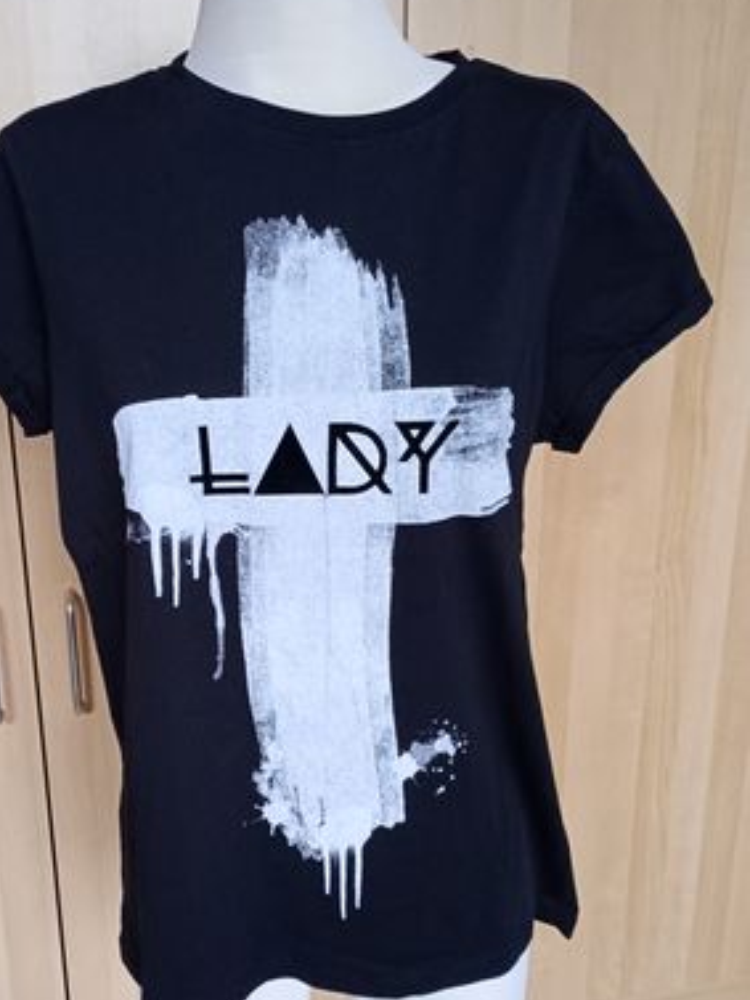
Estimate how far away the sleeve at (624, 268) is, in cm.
70.5
